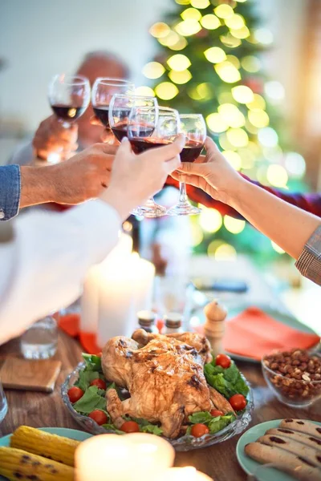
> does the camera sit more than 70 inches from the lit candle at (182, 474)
Nope.
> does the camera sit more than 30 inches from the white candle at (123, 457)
Yep.
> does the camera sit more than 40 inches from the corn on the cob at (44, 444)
Yep.
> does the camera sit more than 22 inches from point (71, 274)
Yep.
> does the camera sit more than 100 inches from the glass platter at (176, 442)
Nope.
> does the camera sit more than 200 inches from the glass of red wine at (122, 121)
Nope.
